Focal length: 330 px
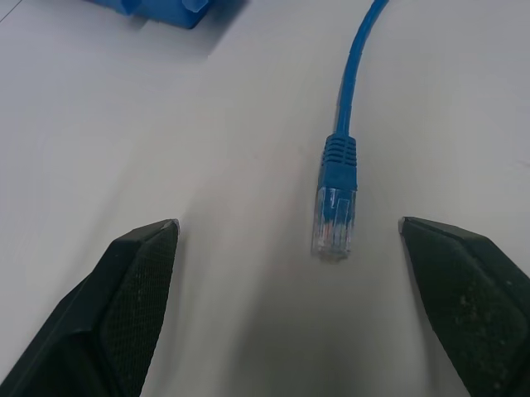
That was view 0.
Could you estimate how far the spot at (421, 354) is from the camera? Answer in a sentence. Along the camera's viewing axis, the spot at (421, 354) is 87 mm out.
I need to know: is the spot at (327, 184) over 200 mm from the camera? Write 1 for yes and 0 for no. 0
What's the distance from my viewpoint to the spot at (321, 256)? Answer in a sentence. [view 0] The camera sees the spot at (321, 256) at a depth of 100 mm.
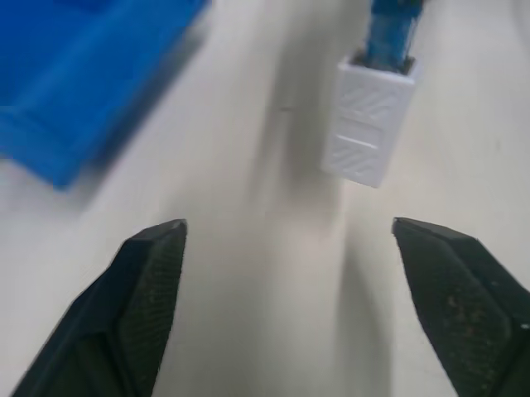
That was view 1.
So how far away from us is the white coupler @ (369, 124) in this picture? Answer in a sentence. The photo places the white coupler @ (369, 124) at a depth of 92 mm.
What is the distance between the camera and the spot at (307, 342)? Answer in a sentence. The distance between the camera and the spot at (307, 342) comes out to 116 mm.
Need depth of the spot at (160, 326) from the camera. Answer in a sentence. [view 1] The distance between the lens and the spot at (160, 326) is 76 mm.
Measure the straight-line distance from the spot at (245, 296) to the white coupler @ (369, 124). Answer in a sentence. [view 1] Between the spot at (245, 296) and the white coupler @ (369, 124), the distance is 75 mm.
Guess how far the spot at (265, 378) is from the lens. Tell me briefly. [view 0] The camera depth at the spot at (265, 378) is 88 mm.
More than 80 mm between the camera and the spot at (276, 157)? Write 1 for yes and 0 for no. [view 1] 1
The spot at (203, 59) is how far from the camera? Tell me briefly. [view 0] The spot at (203, 59) is at a depth of 146 mm.
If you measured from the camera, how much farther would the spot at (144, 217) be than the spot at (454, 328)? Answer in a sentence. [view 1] Along the depth axis, the spot at (144, 217) lies beyond the spot at (454, 328) by 68 mm.
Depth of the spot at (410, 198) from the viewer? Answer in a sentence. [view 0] In camera coordinates, the spot at (410, 198) has a depth of 105 mm.
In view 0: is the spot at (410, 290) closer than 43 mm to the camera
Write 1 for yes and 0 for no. 0
